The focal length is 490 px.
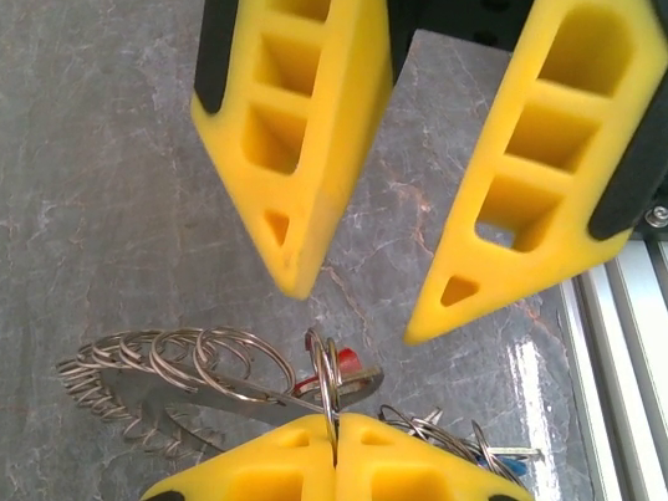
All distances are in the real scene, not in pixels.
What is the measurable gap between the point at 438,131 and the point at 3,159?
323 mm

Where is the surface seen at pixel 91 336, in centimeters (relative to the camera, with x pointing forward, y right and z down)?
(27.8, -14.0, 5.0)

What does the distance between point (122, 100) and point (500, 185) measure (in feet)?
1.269

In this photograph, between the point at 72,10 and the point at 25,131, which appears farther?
the point at 72,10

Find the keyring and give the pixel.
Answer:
(148, 363)

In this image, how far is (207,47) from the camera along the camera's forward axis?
82 mm

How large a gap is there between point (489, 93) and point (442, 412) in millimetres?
257

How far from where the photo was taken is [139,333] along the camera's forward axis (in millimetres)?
275

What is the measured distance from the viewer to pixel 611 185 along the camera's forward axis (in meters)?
0.070

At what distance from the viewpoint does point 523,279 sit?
3.03 inches

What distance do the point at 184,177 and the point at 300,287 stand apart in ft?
0.909

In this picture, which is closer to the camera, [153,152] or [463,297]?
[463,297]

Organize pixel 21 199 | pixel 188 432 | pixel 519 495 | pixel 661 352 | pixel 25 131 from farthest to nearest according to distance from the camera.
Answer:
pixel 25 131, pixel 21 199, pixel 661 352, pixel 188 432, pixel 519 495

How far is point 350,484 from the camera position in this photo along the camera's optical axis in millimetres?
66

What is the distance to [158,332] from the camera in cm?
26.5

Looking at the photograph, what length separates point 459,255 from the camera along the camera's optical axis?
3.08 inches

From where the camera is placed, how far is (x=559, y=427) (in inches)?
9.77

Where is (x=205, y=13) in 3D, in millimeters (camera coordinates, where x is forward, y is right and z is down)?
(81, -21, -39)
